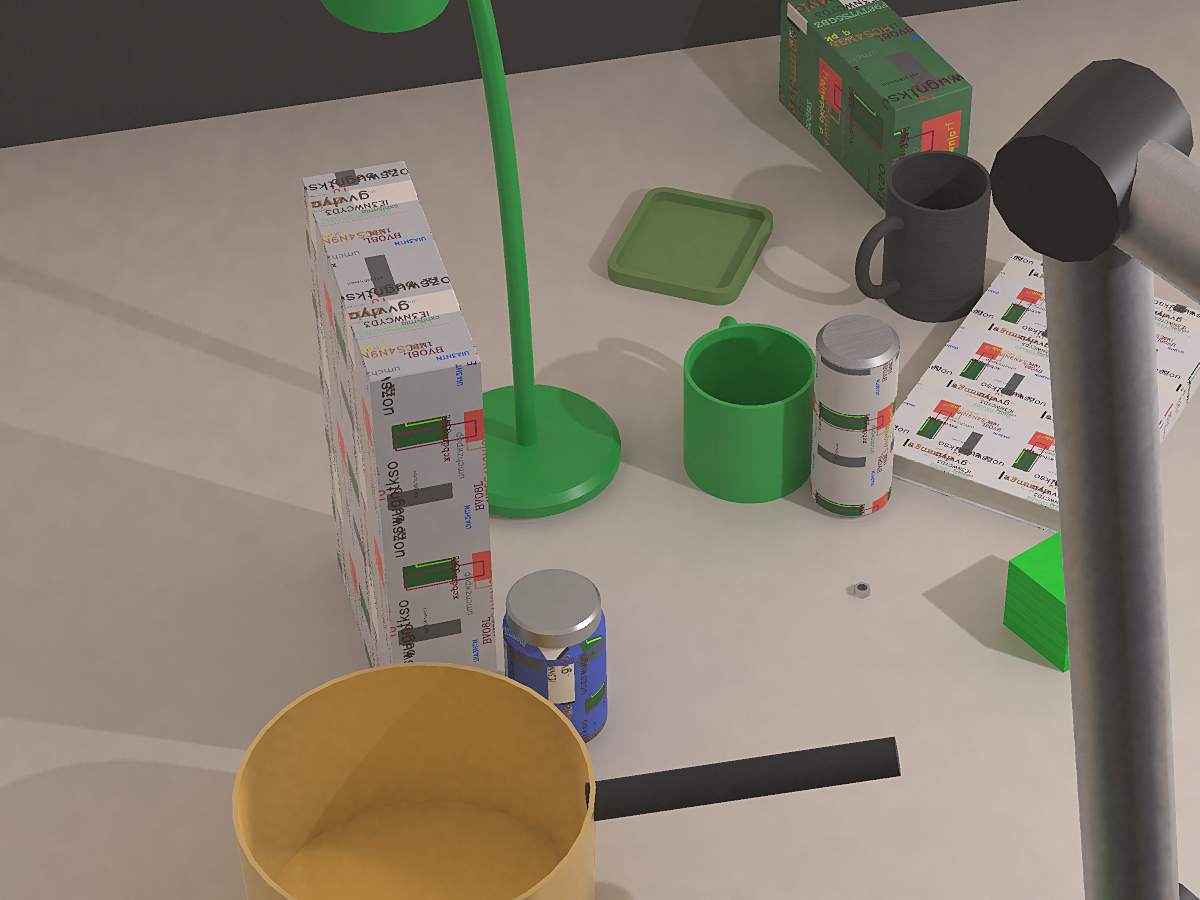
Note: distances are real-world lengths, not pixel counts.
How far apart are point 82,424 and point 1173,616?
0.74m

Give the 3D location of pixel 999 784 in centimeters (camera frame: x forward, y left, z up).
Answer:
(190.3, -23.9, -20.0)

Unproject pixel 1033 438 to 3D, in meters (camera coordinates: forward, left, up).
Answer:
(2.106, -0.287, 0.008)

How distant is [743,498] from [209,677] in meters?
0.37

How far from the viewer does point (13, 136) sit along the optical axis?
94.57 inches

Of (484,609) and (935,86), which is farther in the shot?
(935,86)

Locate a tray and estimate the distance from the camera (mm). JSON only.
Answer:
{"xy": [690, 246], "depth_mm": 2297}

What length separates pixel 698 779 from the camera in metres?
1.74

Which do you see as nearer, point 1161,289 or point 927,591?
point 927,591

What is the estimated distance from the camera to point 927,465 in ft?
6.85

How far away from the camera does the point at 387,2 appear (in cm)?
199.2

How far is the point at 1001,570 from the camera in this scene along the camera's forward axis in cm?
204.2

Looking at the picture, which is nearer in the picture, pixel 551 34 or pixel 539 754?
pixel 539 754

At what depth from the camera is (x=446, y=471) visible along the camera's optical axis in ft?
5.82

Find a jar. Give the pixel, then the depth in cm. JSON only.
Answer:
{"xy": [559, 644], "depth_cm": 186.6}

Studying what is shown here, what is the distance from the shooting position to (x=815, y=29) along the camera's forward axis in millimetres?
2340

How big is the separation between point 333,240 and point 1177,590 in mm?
599

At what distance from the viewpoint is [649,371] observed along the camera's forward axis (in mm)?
2197

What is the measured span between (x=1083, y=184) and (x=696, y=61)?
1.15 metres
